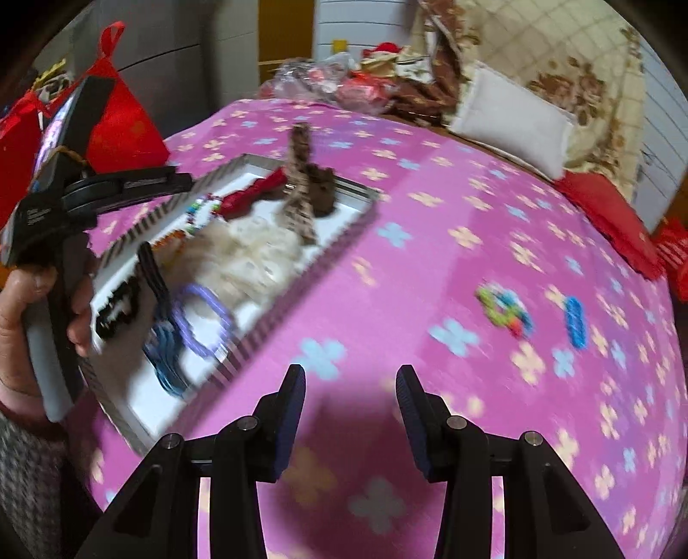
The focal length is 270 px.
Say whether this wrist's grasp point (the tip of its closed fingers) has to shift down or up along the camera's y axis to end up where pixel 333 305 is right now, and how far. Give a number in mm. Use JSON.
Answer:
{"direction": "up", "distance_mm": 36}

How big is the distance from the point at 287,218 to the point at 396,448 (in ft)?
0.769

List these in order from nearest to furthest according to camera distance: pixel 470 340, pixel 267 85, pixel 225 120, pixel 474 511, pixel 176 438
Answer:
pixel 474 511, pixel 176 438, pixel 470 340, pixel 225 120, pixel 267 85

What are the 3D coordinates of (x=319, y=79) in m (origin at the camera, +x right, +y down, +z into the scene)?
(-0.093, -0.788, 0.670)

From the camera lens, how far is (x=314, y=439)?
0.165m

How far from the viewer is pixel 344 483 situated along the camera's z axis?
149 millimetres

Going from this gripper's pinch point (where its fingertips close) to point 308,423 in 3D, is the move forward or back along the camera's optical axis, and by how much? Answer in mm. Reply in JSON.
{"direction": "forward", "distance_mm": 42}

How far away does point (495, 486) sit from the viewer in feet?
0.472

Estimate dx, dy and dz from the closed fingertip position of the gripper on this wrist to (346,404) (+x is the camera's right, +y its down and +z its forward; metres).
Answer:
(-0.001, 0.035, 0.052)

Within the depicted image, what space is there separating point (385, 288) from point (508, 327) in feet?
0.429

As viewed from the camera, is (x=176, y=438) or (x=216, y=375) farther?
(x=216, y=375)

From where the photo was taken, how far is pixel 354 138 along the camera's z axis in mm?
459

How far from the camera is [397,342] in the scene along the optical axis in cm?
21.2

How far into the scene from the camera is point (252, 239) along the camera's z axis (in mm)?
227

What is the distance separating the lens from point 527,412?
0.179 meters

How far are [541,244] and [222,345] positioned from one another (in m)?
0.433

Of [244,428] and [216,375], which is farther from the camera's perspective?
[216,375]

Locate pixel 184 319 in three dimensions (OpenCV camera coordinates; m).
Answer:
(-0.142, 0.012, 0.201)

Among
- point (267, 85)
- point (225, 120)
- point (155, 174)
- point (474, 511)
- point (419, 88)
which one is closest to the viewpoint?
point (474, 511)

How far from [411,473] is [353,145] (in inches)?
19.79

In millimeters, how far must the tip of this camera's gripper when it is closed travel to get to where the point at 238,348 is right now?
86

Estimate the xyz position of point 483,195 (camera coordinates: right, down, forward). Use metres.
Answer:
(0.228, -0.184, 0.372)

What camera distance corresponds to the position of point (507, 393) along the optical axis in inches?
7.44

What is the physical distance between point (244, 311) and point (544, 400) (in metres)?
0.285

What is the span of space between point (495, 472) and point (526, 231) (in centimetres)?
38.9

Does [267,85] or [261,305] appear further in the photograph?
[267,85]

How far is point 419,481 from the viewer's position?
0.493 feet
